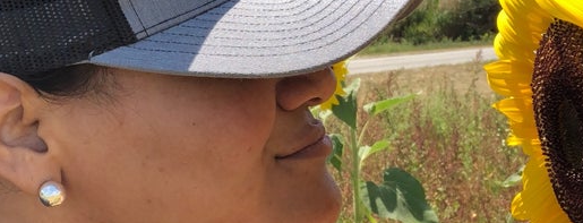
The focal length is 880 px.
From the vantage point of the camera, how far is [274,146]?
1.05 metres

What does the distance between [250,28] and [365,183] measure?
1.26 metres

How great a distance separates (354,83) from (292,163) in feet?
4.41

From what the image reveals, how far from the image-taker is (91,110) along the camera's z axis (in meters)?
1.00

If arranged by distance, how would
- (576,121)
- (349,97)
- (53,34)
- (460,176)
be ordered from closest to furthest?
(53,34) → (576,121) → (349,97) → (460,176)

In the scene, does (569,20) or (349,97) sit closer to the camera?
(569,20)

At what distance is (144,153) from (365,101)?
5432 mm

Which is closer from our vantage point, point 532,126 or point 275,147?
point 275,147

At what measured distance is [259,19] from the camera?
1.04 metres

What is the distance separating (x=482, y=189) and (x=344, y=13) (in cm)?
272

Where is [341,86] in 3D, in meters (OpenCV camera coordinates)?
(0.13, -0.06, 2.24)

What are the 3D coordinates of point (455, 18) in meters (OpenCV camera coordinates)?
(4.88, -2.76, 26.28)

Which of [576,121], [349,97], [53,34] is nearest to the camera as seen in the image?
[53,34]

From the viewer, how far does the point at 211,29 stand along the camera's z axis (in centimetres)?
101

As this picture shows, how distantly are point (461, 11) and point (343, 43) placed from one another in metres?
25.6

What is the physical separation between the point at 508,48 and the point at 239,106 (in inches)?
19.4

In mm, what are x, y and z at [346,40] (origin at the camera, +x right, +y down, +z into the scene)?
(65, -83, 1027)

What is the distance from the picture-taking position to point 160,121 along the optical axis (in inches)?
39.0

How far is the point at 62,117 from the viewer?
39.5 inches

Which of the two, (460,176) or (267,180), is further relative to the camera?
(460,176)

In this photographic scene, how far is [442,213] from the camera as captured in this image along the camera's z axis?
136 inches

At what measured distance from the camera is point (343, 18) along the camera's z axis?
106cm

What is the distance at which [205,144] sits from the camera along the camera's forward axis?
0.99m
